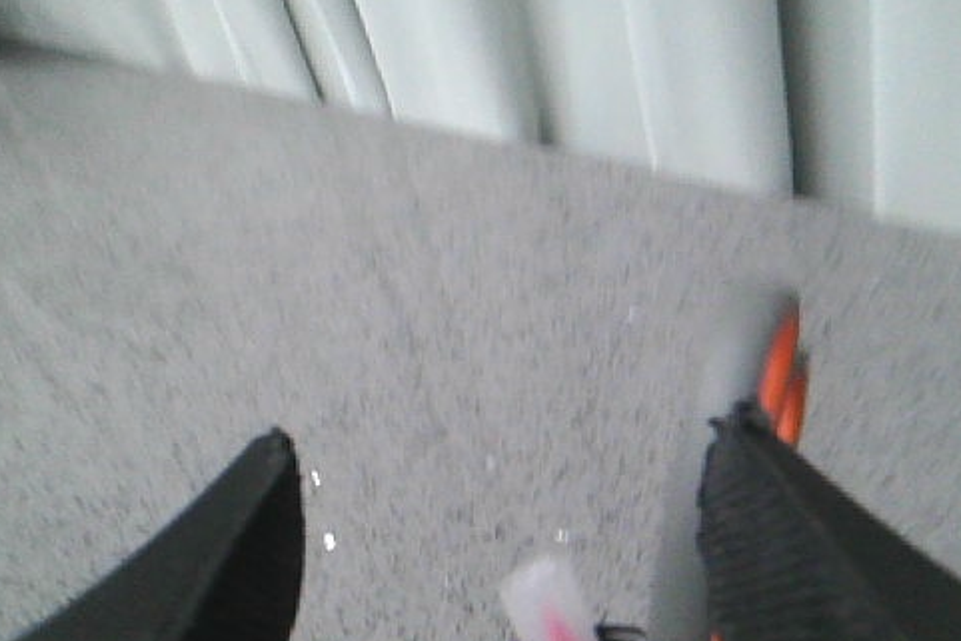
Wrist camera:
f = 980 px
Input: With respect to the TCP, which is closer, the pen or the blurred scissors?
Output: The blurred scissors.
